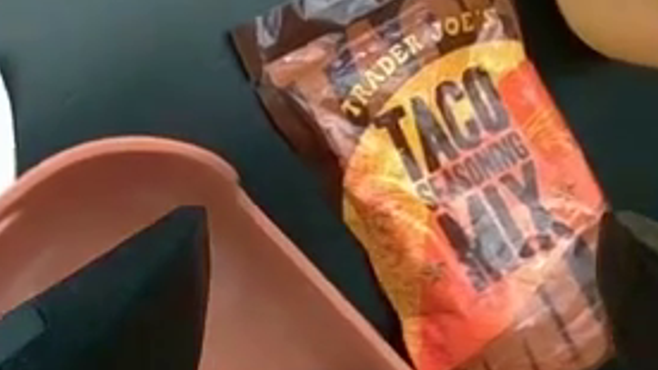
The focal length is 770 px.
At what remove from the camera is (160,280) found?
84 millimetres

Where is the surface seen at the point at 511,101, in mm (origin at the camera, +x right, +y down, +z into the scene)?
(49, -23, 207)

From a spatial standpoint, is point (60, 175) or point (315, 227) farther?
point (315, 227)

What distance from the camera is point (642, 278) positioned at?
0.09m

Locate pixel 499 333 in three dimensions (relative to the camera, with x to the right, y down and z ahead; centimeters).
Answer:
(4.4, 3.8, 20.4)

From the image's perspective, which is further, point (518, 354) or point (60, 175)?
point (518, 354)

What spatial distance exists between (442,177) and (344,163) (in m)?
0.03

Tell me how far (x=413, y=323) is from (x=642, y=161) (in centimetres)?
8.6

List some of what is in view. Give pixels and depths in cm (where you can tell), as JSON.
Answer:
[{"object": "salmon bin", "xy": [94, 244]}, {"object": "red-orange taco seasoning packet", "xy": [463, 232], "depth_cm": 20.4}]

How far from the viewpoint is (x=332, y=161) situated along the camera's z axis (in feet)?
0.66

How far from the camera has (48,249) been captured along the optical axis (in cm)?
18.8

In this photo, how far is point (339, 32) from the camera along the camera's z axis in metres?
0.20

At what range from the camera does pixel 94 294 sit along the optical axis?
78mm

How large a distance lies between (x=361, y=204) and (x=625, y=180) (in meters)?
0.09

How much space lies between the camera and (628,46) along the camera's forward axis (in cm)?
18.8

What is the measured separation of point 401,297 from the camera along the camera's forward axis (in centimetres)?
21.0

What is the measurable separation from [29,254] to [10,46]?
1.99 inches
